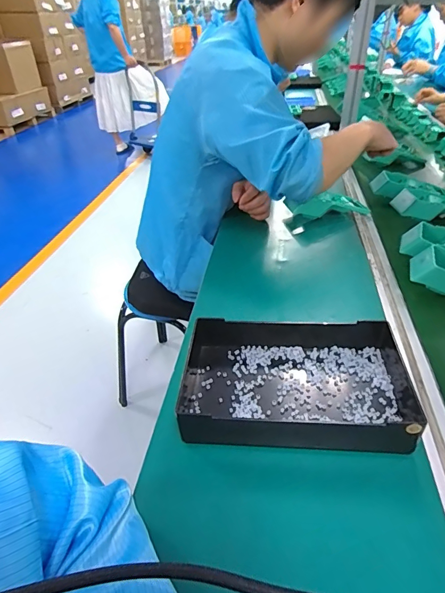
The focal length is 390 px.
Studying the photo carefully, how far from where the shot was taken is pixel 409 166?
1227mm

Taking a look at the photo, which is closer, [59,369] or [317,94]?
[59,369]

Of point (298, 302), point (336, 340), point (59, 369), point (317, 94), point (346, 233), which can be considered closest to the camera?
point (336, 340)

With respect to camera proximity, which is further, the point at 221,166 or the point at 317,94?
the point at 317,94

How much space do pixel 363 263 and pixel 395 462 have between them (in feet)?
1.33

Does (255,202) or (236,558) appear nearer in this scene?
(236,558)

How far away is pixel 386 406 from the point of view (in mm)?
457

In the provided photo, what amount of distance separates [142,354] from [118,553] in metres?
1.33

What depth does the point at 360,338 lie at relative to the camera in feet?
1.74

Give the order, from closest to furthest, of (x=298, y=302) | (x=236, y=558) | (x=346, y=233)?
1. (x=236, y=558)
2. (x=298, y=302)
3. (x=346, y=233)

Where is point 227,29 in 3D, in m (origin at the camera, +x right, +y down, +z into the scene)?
(0.010, -0.564, 0.817)

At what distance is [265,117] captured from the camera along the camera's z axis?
692 millimetres

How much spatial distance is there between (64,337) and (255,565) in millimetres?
1641

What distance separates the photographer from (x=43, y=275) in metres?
2.02

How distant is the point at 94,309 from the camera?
1.87 metres

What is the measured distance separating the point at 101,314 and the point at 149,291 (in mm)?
807

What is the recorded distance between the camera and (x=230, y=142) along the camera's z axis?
72.0 cm

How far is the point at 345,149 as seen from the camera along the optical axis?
0.72m

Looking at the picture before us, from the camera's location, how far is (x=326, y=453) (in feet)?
1.38

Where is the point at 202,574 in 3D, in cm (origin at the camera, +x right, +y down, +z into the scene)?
(-0.9, 11.6, 16.2)

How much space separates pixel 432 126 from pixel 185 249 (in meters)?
1.10

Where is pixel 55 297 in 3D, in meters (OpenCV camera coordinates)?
(-0.814, 0.004, 1.882)

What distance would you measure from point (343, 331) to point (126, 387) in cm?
102.4
